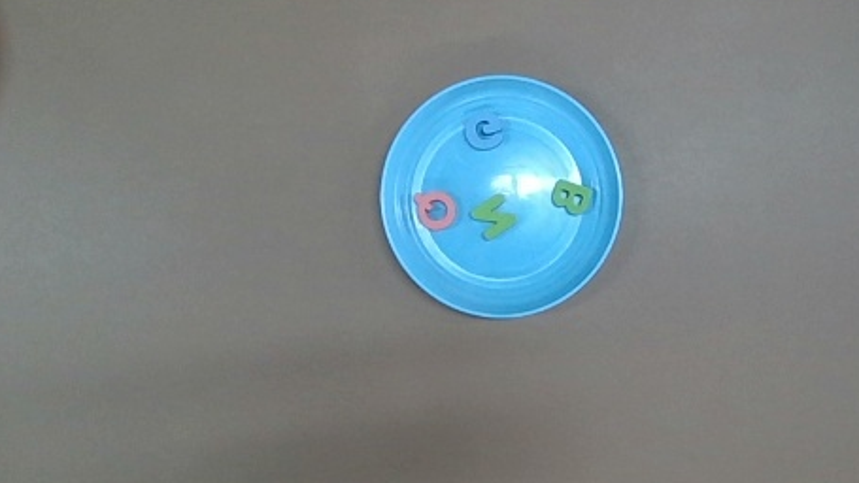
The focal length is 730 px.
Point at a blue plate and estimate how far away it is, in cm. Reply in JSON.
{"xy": [540, 263], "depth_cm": 61.9}
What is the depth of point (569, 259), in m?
0.615
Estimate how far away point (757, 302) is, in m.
0.627
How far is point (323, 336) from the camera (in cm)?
62.5
